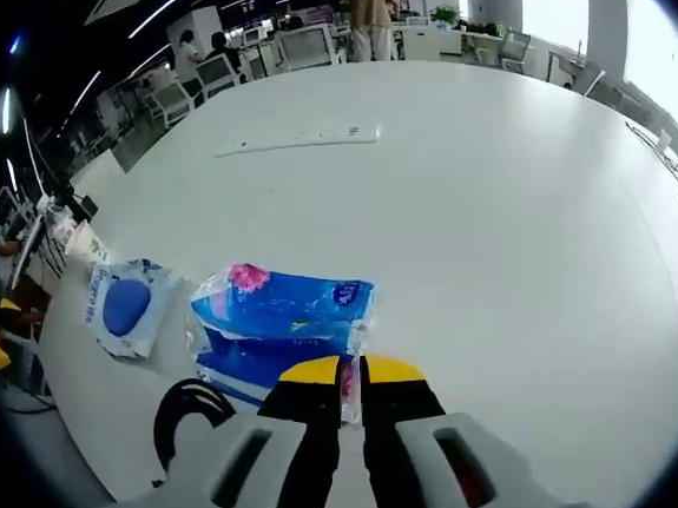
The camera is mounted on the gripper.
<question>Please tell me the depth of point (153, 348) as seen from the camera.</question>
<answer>around 18.9 cm</answer>
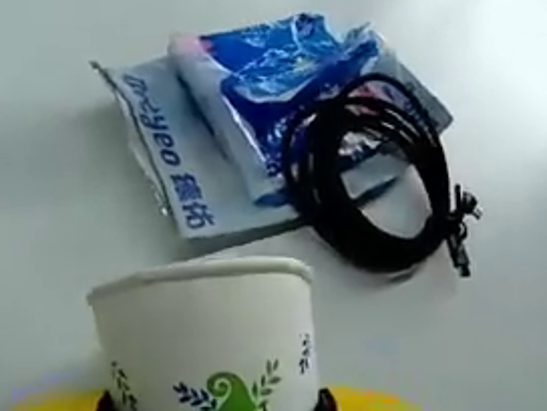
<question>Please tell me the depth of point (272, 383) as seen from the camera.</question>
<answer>around 9.0 cm</answer>
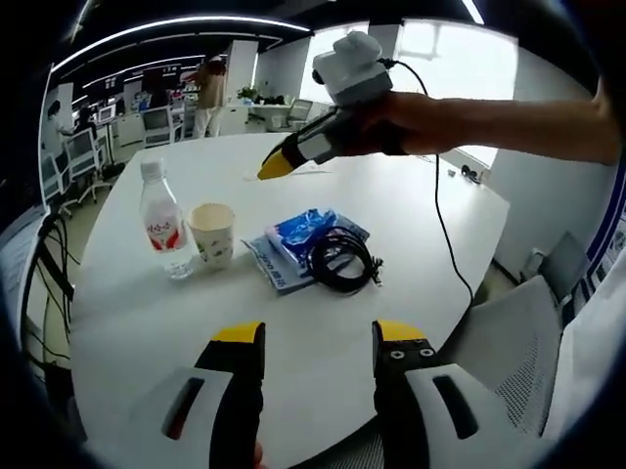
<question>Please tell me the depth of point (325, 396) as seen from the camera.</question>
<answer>around 17.1 cm</answer>
